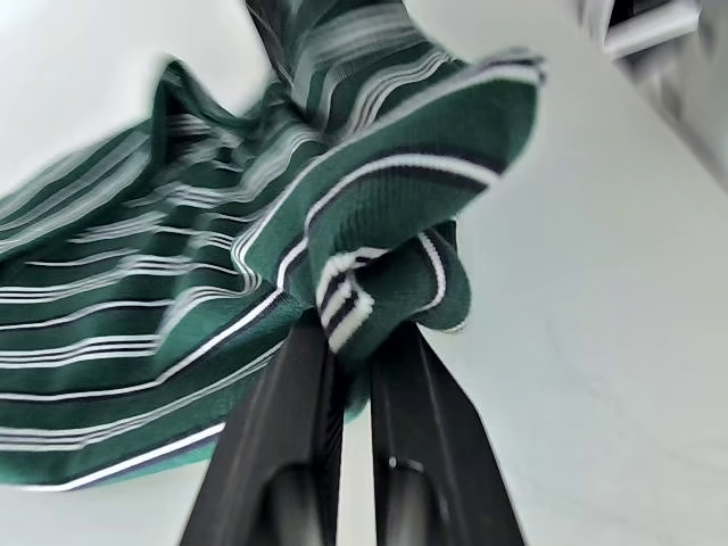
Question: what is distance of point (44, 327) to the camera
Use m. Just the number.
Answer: 0.185

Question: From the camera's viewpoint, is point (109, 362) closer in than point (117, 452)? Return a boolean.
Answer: false

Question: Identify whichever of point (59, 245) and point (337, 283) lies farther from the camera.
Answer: point (59, 245)

